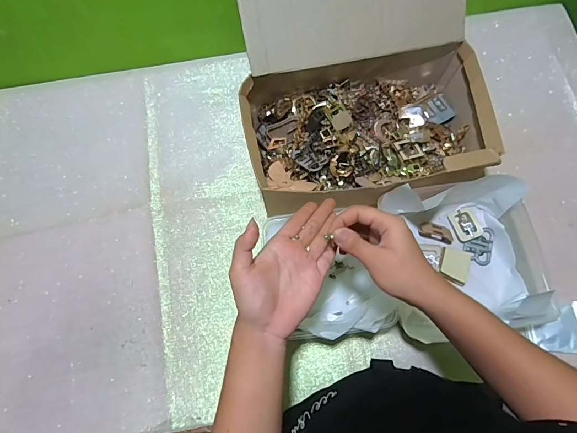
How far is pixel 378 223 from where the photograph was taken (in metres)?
0.347

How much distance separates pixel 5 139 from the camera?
633 mm

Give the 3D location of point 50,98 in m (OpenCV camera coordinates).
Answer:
(-0.425, -0.211, 0.662)

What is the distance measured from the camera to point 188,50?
0.669 m

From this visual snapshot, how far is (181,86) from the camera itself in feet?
2.169

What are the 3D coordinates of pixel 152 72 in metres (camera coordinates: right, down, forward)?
(-0.246, -0.260, 0.671)

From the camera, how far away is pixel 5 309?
0.542 metres

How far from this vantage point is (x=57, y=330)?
1.733ft

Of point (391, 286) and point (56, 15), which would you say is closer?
point (391, 286)

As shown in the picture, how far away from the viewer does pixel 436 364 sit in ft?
1.619

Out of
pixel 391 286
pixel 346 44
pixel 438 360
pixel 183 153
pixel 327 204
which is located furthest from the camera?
pixel 183 153

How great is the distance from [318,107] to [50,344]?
522 millimetres

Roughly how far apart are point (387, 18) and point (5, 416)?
0.762 metres

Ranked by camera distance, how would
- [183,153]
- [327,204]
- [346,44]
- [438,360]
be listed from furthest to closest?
[183,153], [346,44], [438,360], [327,204]

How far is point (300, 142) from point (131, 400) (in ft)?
1.434

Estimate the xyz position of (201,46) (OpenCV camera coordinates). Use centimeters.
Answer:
(-15.5, -30.5, 66.5)

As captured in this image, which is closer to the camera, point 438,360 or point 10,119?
point 438,360

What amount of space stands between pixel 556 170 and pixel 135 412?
28.21 inches

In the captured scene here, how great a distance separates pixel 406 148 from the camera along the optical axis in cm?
55.9

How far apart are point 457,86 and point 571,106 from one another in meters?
0.204

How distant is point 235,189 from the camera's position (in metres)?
0.594

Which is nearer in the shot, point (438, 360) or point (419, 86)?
point (438, 360)

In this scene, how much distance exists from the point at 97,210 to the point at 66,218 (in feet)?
0.156
